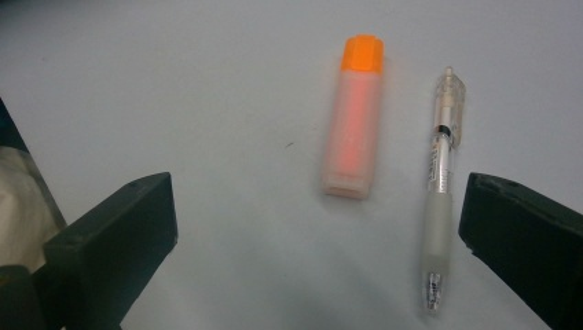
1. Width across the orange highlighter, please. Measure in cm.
approximately 2.6 centimetres
